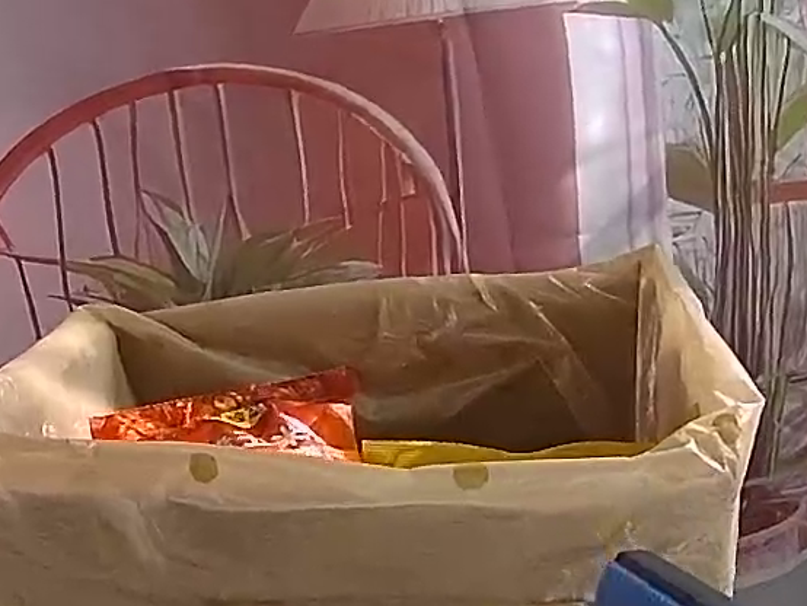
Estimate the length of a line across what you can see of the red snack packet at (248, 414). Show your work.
True span: about 12.3 cm
Edges: (105, 414), (353, 414)
Apparent span = 353 - 105 = 248 px
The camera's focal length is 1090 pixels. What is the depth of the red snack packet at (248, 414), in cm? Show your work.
Depth = focal length * true span / apparent span = 1090 * 12.3 / 248 = 54.1 cm
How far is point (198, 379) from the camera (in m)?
0.570
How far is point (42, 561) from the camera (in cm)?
39.6
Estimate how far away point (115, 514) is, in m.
0.379
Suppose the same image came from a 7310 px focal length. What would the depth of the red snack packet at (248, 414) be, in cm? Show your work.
Depth = focal length * true span / apparent span = 7310 * 12.3 / 248 = 362.6 cm
